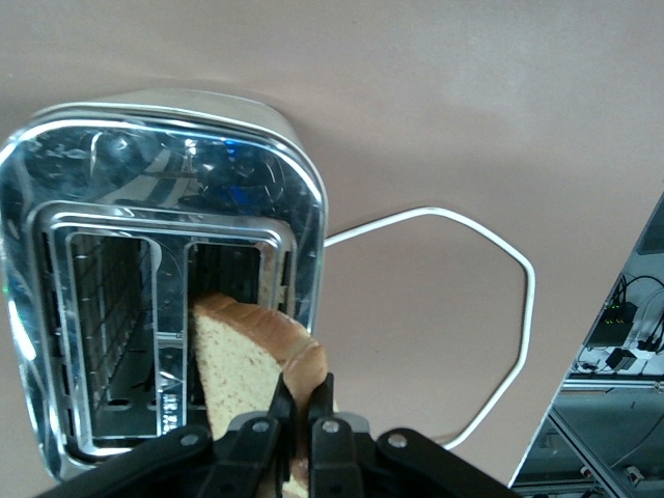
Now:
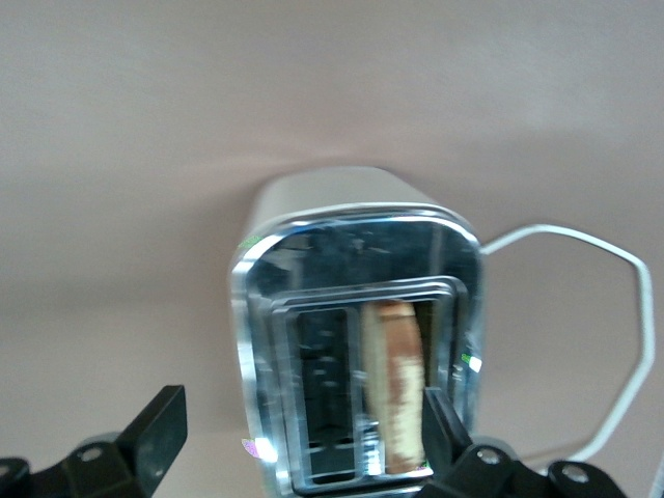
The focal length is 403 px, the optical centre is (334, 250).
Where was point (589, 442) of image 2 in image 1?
[457, 436]
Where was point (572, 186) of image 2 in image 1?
[476, 172]
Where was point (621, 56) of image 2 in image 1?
[545, 44]
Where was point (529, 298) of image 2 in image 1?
[416, 283]
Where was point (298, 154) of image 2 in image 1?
[175, 69]
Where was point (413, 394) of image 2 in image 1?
[220, 356]
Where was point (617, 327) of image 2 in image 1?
[498, 326]
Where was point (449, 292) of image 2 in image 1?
[279, 242]
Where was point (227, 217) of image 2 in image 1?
hidden
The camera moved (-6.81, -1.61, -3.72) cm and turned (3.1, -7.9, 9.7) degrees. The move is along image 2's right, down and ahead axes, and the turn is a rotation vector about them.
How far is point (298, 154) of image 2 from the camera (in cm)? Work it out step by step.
In image 1: (175, 69)
Lens distortion: small
Without the rotation = (175, 69) rotated by (-3.1, 7.9, -9.7) degrees = (214, 125)
Shift in x = 214 − 298 = -84 px
Pixels from centre = 214 − 334 = -120 px
Depth = (focal length × move right − pixels from centre × move ahead) ÷ shift = (403 × (-6.81) − (-120) × (-3.72)) ÷ (-84) = (-2744.43 − 446.4) ÷ (-84) = -3190.83 ÷ (-84) = 38.0 cm
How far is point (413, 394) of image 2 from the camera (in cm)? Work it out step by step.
In image 1: (220, 356)
Lens distortion: small
Without the rotation = (220, 356) rotated by (-3.1, 7.9, -9.7) degrees = (297, 390)
Shift in x = 297 − 413 = -116 px
Pixels from centre = 297 − 334 = -37 px
Depth = (focal length × move right − pixels from centre × move ahead) ÷ shift = (403 × (-6.81) − (-37) × (-3.72)) ÷ (-116) = (-2744.43 − 137.64) ÷ (-116) = -2882.07 ÷ (-116) = 24.8 cm
